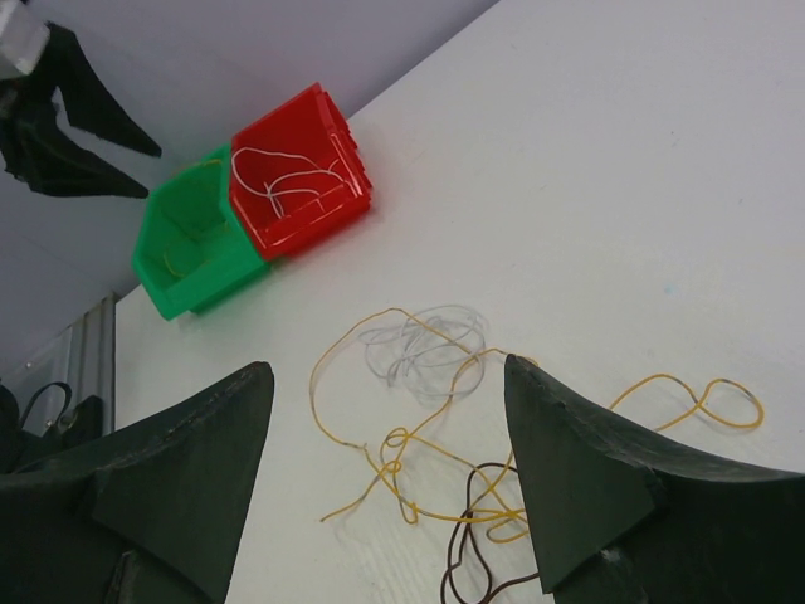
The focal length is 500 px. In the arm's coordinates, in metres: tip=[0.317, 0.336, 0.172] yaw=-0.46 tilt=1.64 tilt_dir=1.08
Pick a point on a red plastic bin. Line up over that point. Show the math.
Red plastic bin: at (299, 185)
Going straight down, the gripper lands at: (526, 535)
Gap right in the image ≈ -0.176 m
Gap up in the image ≈ 0.389 m
Image right, in the arm's axes = (cos(yaw), sin(yaw)) = (cos(-0.46), sin(-0.46)) = (0.896, -0.444)
Image up, in the arm's axes = (-sin(yaw), cos(yaw)) = (0.444, 0.896)
Move = gap right * image right + gap up * image up = -0.176 * (0.896, -0.444) + 0.389 * (0.444, 0.896) = (0.015, 0.427) m
Target = tip + move = (0.317, 0.336) + (0.015, 0.427) = (0.332, 0.763) m
Distance to move = sqrt(0.015^2 + 0.427^2) = 0.427 m
Lined up before moving (within 0.02 m)? 0.427 >= 0.02, so no
